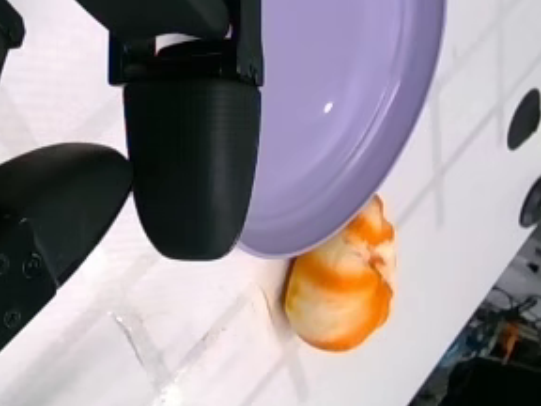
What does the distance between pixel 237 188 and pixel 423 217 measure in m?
0.485

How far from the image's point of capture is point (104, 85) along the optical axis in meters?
0.299

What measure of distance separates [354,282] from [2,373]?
8.89 inches

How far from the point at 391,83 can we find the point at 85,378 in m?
0.246

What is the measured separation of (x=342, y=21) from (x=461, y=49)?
167 mm

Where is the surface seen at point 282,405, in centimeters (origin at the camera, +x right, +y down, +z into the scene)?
(0.7, 14.3, 55.1)

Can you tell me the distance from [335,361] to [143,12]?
0.496 meters

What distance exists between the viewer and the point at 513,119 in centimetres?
68.1

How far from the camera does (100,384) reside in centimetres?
37.5

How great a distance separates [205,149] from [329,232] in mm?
315

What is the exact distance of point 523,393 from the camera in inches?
98.86

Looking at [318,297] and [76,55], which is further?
[318,297]

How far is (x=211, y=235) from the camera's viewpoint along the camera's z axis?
0.476ft

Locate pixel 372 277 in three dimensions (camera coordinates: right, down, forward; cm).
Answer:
(6.2, 4.5, 48.3)

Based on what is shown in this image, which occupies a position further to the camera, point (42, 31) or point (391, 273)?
point (391, 273)

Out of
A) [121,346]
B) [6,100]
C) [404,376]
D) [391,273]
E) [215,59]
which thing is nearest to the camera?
[215,59]

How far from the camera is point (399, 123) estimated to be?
1.532ft

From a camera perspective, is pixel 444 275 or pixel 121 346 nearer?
pixel 121 346

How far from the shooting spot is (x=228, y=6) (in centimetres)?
13.6

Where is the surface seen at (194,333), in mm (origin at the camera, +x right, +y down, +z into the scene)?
(-43, 73, 424)

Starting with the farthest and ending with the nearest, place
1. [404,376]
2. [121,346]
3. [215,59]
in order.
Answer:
[404,376]
[121,346]
[215,59]

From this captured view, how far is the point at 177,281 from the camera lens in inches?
15.37

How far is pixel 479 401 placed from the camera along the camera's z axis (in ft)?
8.271
